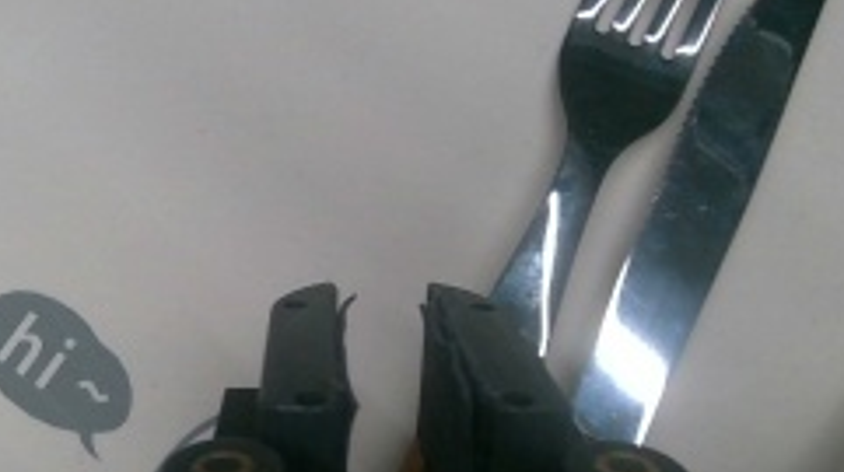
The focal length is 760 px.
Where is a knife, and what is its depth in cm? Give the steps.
Pixel: (726, 134)
Endpoints: (668, 168), (746, 201)
Span in the image = √((746 - 668)² + (201 - 168)²) = 85 px
Physical span ≈ 1.4 cm
Depth = focal length × physical span / span in the image = 760 × 1.4 / 85 = 12.5 cm
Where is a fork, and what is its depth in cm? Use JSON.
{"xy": [628, 54], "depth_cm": 13.8}
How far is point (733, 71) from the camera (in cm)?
13.4
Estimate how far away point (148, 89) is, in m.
0.143
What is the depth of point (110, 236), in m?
0.137
